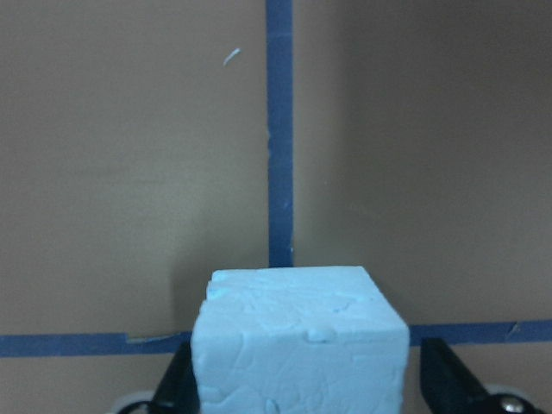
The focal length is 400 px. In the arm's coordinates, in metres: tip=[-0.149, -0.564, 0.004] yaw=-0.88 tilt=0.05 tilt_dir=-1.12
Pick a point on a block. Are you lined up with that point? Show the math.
Block: pixel (297, 341)
Spot straight below the gripper: (306, 339)
Offset right in the image ≈ -0.008 m
Offset up in the image ≈ 0.028 m
Image right, in the arm's axes = (cos(yaw), sin(yaw)) = (cos(-0.88), sin(-0.88)) = (0.637, -0.771)
Image up, in the arm's axes = (-sin(yaw), cos(yaw)) = (0.771, 0.637)
Move = offset right × image right + offset up × image up = -0.008 × (0.637, -0.771) + 0.028 × (0.771, 0.637) = (0.016, 0.024) m
Target = tip + move = (-0.149, -0.564) + (0.016, 0.024) = (-0.133, -0.540) m
Length of the move = √(0.016² + 0.024²) = 0.029 m
Lined up (within 0.02 m)? 0.029 ≥ 0.02, so no
